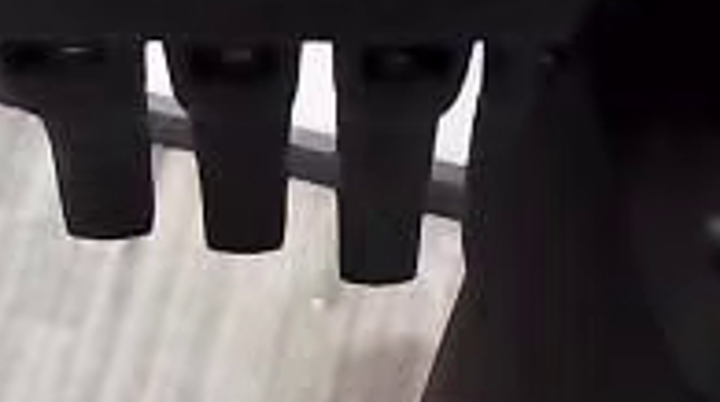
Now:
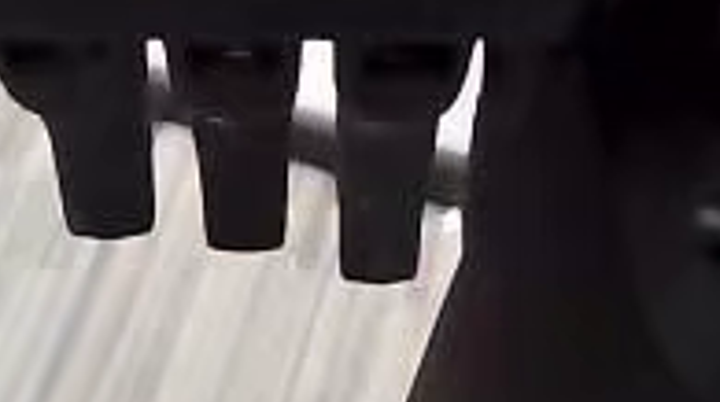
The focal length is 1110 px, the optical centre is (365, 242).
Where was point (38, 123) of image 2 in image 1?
moved
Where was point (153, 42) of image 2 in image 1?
on the gripper
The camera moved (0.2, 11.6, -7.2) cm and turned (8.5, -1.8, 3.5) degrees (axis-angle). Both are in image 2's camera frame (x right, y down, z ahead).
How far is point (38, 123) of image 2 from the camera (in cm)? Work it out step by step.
In image 1: it moved, so can't triangulate
Depth ≈ 6.0 cm
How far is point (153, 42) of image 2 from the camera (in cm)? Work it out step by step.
In image 1: it moves with the camera, so can't triangulate
Depth ≈ 6.6 cm
